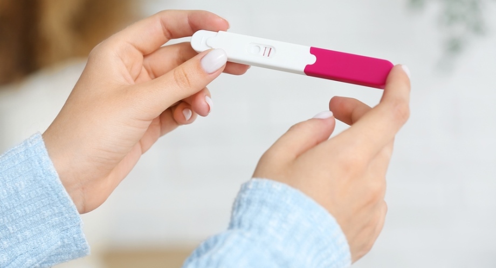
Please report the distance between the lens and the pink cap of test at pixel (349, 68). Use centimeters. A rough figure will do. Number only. 44
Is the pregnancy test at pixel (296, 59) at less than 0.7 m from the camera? Yes
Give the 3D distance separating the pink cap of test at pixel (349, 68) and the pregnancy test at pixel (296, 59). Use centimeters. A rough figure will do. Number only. 4
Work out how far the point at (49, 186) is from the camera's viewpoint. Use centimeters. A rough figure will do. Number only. 45
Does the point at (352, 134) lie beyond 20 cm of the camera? Yes
